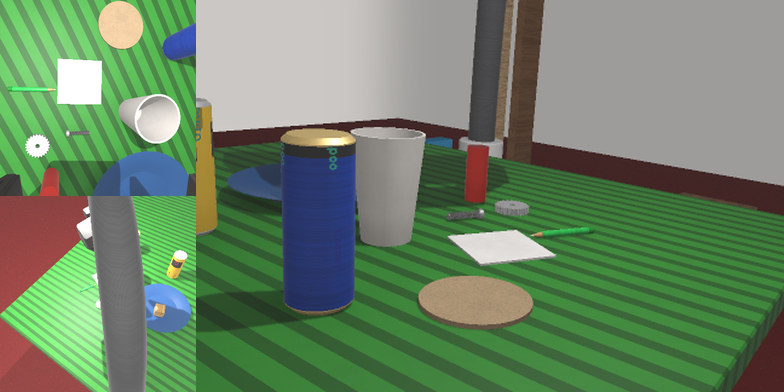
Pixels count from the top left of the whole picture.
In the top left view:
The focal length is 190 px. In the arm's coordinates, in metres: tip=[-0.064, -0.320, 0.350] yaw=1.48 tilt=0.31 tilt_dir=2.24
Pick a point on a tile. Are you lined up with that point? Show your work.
Tile: at (79, 82)
Where the gripper would land: (71, 116)
Gap right in the picture ≈ 0.018 m
Gap up in the picture ≈ 0.067 m
Picture right, in the arm's axes = (cos(yaw), sin(yaw)) = (cos(1.48), sin(1.48)) = (0.091, 0.996)
Picture up, in the arm's axes = (-sin(yaw), cos(yaw)) = (-0.996, 0.091)
Move = gap right × picture right + gap up × picture up = 0.018 × (0.091, 0.996) + 0.067 × (-0.996, 0.091) = (-0.065, 0.024) m
Target = tip + move = (-0.064, -0.320) + (-0.065, 0.024) = (-0.129, -0.296) m
Distance to move = √((-0.065)² + 0.024²) = 0.069 m
Lined up (within 0.02 m)? 0.069 ≥ 0.02, so no
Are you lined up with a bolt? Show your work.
Bolt: at (77, 132)
Where the gripper would land: (71, 116)
Gap right in the picture ≈ 0.011 m
Gap up in the picture ≈ -0.031 m
Picture right, in the arm's axes = (cos(yaw), sin(yaw)) = (cos(1.48), sin(1.48)) = (0.091, 0.996)
Picture up, in the arm's axes = (-sin(yaw), cos(yaw)) = (-0.996, 0.091)
Move = gap right × picture right + gap up × picture up = 0.011 × (0.091, 0.996) + (-0.031) × (-0.996, 0.091) = (0.032, 0.008) m
Target = tip + move = (-0.064, -0.320) + (0.032, 0.008) = (-0.032, -0.312) m
Distance to move = √(0.032² + 0.008²) = 0.033 m
Lined up (within 0.02 m)? 0.033 ≥ 0.02, so no
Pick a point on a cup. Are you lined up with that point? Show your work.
Cup: at (151, 116)
Where the gripper would land: (71, 116)
Gap right in the picture ≈ 0.149 m
Gap up in the picture ≈ -0.003 m
Picture right, in the arm's axes = (cos(yaw), sin(yaw)) = (cos(1.48), sin(1.48)) = (0.091, 0.996)
Picture up, in the arm's axes = (-sin(yaw), cos(yaw)) = (-0.996, 0.091)
Move = gap right × picture right + gap up × picture up = 0.149 × (0.091, 0.996) + (-0.003) × (-0.996, 0.091) = (0.017, 0.148) m
Target = tip + move = (-0.064, -0.320) + (0.017, 0.148) = (-0.047, -0.172) m
Distance to move = √(0.017² + 0.148²) = 0.149 m
Lined up (within 0.02 m)? 0.149 ≥ 0.02, so no
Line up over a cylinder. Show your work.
Cylinder: at (50, 186)
Where the gripper would land: (71, 116)
Gap right in the picture ≈ -0.040 m
Gap up in the picture ≈ -0.099 m
Picture right, in the arm's axes = (cos(yaw), sin(yaw)) = (cos(1.48), sin(1.48)) = (0.091, 0.996)
Picture up, in the arm's axes = (-sin(yaw), cos(yaw)) = (-0.996, 0.091)
Move = gap right × picture right + gap up × picture up = -0.040 × (0.091, 0.996) + (-0.099) × (-0.996, 0.091) = (0.095, -0.049) m
Target = tip + move = (-0.064, -0.320) + (0.095, -0.049) = (0.031, -0.369) m
Distance to move = √(0.095² + (-0.049)²) = 0.107 m
Lined up to begin with (within 0.02 m)? 0.107 ≥ 0.02, so no
